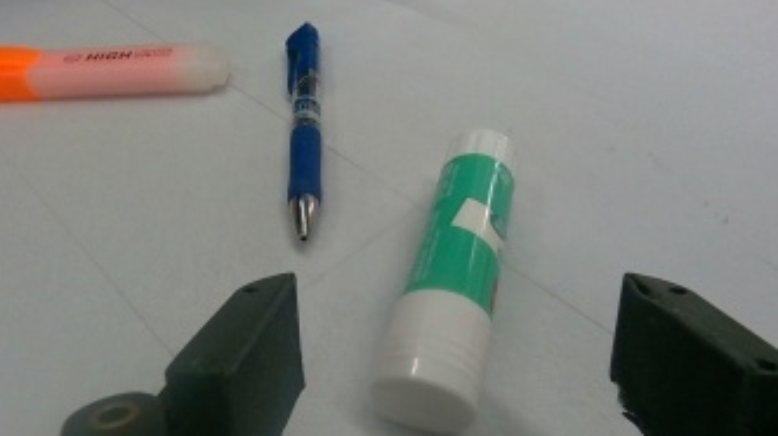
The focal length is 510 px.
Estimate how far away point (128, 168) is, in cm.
19.4
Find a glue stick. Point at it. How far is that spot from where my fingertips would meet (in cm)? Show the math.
Where the fingertips would meet: pixel (451, 319), depth ≈ 11.2 cm
Glue stick: pixel (432, 364), depth ≈ 11.3 cm
Forward = object depth - fingertip depth = 11.3 - 11.2 = 0.1 cm
Right of the fingertips ≈ -0.4 cm
Down from the fingertips ≈ 1.0 cm
Distance = sqrt(forward^2 + right^2 + down^2) = sqrt(0.1^2 + (-0.4)^2 + 1.0^2) = 1.1 cm
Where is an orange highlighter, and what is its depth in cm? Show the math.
Location: (1, 74)
Opposite edges: (79, 50), (80, 95)
Size in the image = sqrt((80 - 79)^2 + (95 - 50)^2) = 45 px
True size ≈ 2.0 cm
Distance from the camera = focal length * true size / size in the image = 510 * 2.0 / 45 = 22.7 cm
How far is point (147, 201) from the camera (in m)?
0.182
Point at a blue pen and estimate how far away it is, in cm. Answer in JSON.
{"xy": [302, 41], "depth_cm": 23.7}
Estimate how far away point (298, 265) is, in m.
0.164
